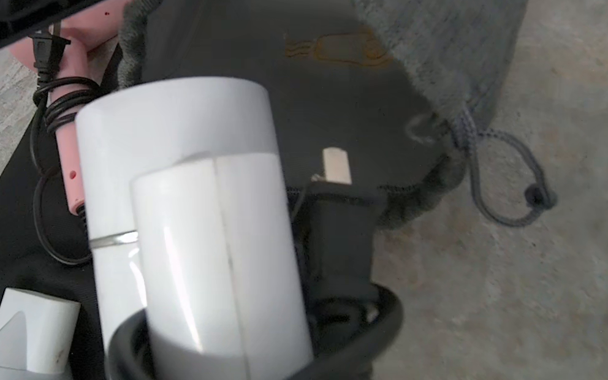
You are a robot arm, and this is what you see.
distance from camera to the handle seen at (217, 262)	73 millimeters
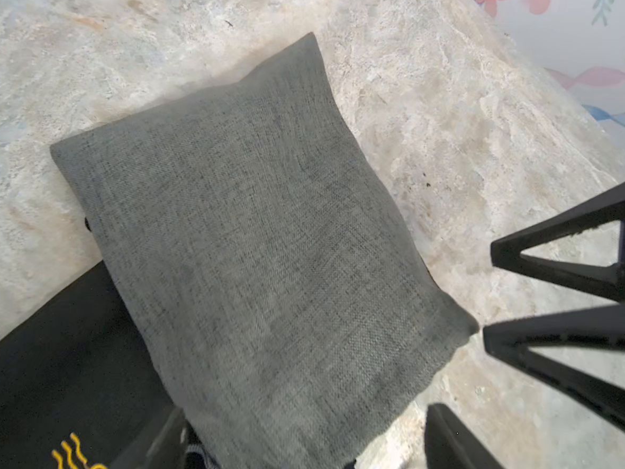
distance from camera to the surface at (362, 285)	208 millimeters
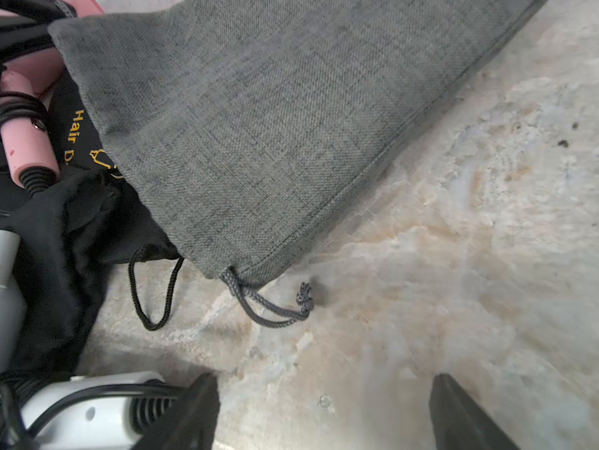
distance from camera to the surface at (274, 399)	192 millimeters
